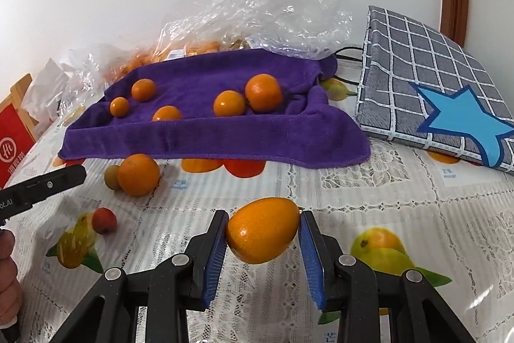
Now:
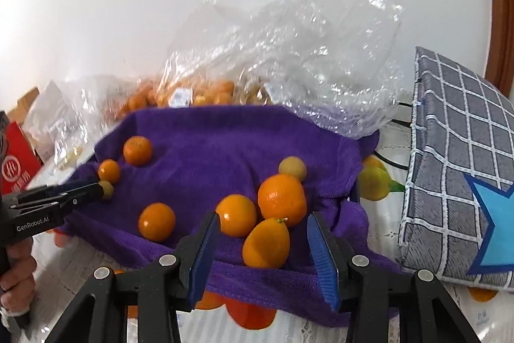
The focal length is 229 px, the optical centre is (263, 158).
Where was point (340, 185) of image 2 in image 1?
[307, 83]
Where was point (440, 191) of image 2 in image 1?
[387, 90]
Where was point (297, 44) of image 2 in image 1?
[270, 7]
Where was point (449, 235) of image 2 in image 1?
[396, 109]
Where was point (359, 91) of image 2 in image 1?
[318, 33]
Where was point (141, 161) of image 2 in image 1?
[146, 97]
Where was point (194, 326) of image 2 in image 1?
[199, 184]
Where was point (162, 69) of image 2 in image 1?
[158, 38]
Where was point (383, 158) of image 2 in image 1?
[342, 79]
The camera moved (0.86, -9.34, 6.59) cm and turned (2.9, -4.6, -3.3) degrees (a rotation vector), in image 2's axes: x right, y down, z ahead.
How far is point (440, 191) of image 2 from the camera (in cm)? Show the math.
Match in image 1: (387, 90)
Lens distortion: too large to triangulate
Depth: about 16.7 cm
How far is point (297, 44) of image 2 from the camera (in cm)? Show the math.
Match in image 1: (270, 7)
Lens distortion: too large to triangulate
Depth: about 28.7 cm
